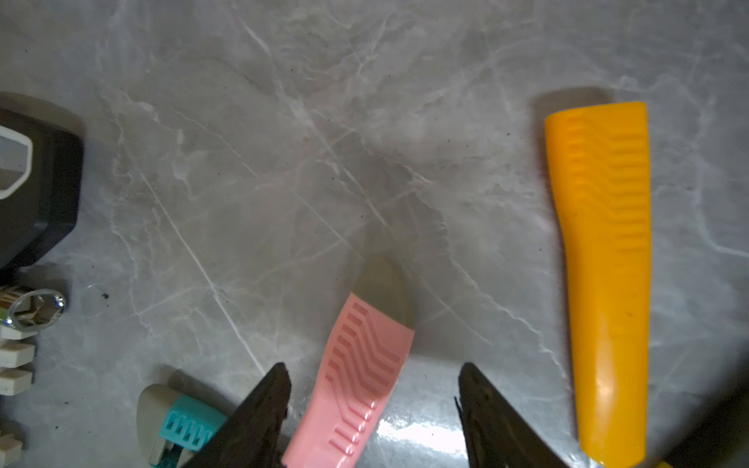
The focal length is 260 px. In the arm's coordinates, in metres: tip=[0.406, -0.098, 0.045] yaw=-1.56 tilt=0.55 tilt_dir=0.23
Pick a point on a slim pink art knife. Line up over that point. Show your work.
Slim pink art knife: at (356, 376)
Spot straight below the gripper: (377, 361)
Offset right in the picture ≈ -0.010 m
Offset up in the picture ≈ -0.007 m
Picture right, in the arm's axes = (cos(yaw), sin(yaw)) = (cos(-1.56), sin(-1.56)) = (0.011, -1.000)
Picture up, in the arm's axes = (-sin(yaw), cos(yaw)) = (1.000, 0.011)
Move = offset right * picture right + offset up * picture up = -0.010 * (0.011, -1.000) + (-0.007) * (1.000, 0.011) = (-0.007, 0.010) m
New position = tip + move = (0.406, -0.098) + (-0.007, 0.010) = (0.399, -0.088) m
Distance to move = sqrt((-0.007)^2 + 0.010^2) = 0.012 m
Lined up before moving (within 0.02 m)? 0.012 < 0.02, so yes
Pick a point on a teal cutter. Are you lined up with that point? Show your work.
Teal cutter: at (182, 421)
Spot straight below the gripper: (377, 361)
Offset right in the picture ≈ -0.097 m
Offset up in the picture ≈ -0.035 m
Picture right, in the arm's axes = (cos(yaw), sin(yaw)) = (cos(-1.56), sin(-1.56)) = (0.011, -1.000)
Picture up, in the arm's axes = (-sin(yaw), cos(yaw)) = (1.000, 0.011)
Move = offset right * picture right + offset up * picture up = -0.097 * (0.011, -1.000) + (-0.035) * (1.000, 0.011) = (-0.036, 0.097) m
New position = tip + move = (0.406, -0.098) + (-0.036, 0.097) = (0.370, -0.001) m
Distance to move = sqrt((-0.036)^2 + 0.097^2) = 0.103 m
Lined up (within 0.02 m)? 0.103 >= 0.02, so no
